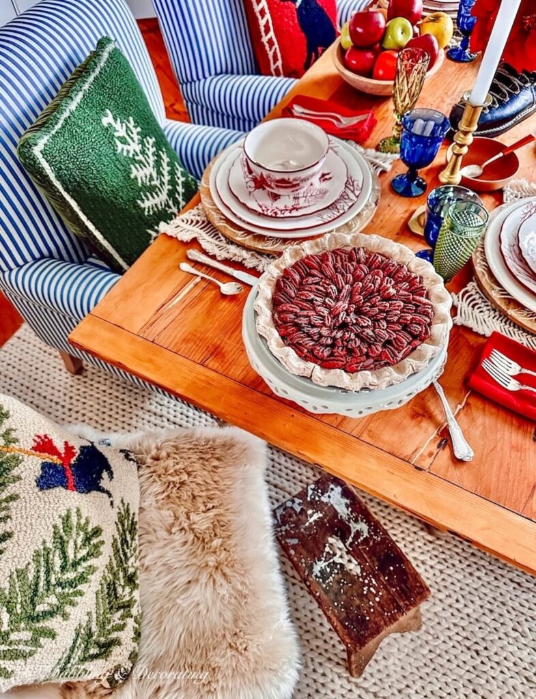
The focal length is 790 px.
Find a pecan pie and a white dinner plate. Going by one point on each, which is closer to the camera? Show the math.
Pecan pie: at (354, 310), depth ≈ 115.2 cm
White dinner plate: at (303, 224), depth ≈ 136.5 cm
Depths: 115.2 < 136.5
Closer: pecan pie
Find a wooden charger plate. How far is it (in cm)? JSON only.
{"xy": [276, 242], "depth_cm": 137.5}
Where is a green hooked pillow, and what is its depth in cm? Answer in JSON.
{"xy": [106, 158], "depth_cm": 152.5}
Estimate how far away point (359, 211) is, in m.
1.381
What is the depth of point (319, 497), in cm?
154.0
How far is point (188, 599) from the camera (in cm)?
130.7
